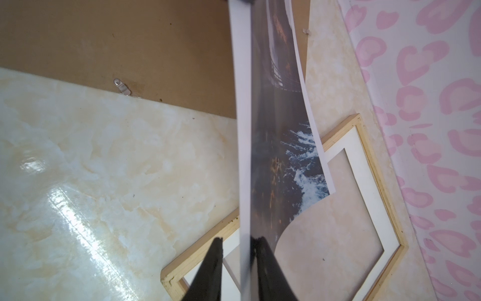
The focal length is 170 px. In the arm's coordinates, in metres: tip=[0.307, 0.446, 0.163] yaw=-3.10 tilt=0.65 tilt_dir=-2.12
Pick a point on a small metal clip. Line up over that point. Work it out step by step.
Small metal clip: pixel (121, 87)
Where the gripper would land: (237, 247)
Error right in the image: about -0.088 m
Error up in the image: about 0.129 m
Image right, in the arm's axes = (cos(yaw), sin(yaw)) = (cos(-3.10), sin(-3.10)) = (-0.999, -0.042)
Image up, in the arm's axes = (-sin(yaw), cos(yaw)) = (0.042, -0.999)
Move = error right * image right + error up * image up = -0.088 * (-0.999, -0.042) + 0.129 * (0.042, -0.999) = (0.093, -0.125) m
New position = tip + move = (0.307, 0.446) + (0.093, -0.125) = (0.400, 0.321) m
Distance to move = sqrt(0.093^2 + (-0.125)^2) = 0.156 m
Lined up before moving (within 0.02 m)? 0.156 >= 0.02, so no
